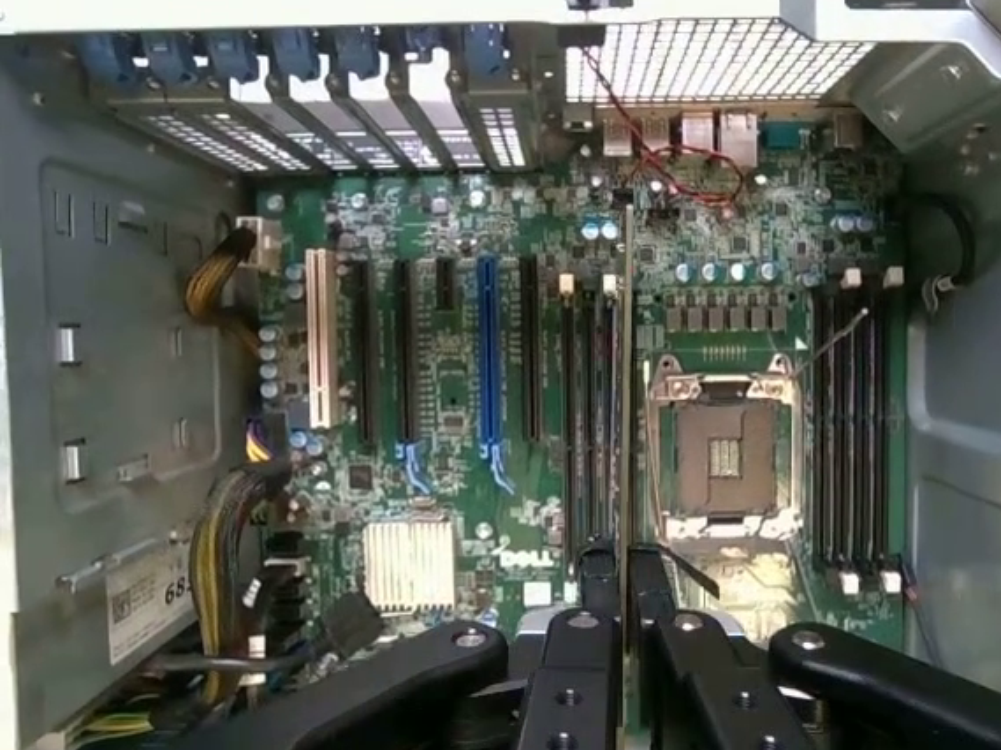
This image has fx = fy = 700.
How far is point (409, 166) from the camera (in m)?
0.33
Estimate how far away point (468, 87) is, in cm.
23.1
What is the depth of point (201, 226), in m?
0.30
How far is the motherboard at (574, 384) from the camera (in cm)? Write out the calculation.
Physical size ≈ 31.7 cm
Edge pixels: (259, 384), (903, 384)
Size in the image = 903 - 259 = 644 px
Distance = focal length · physical size / size in the image = 700 · 31.7 / 644 = 34.5 cm
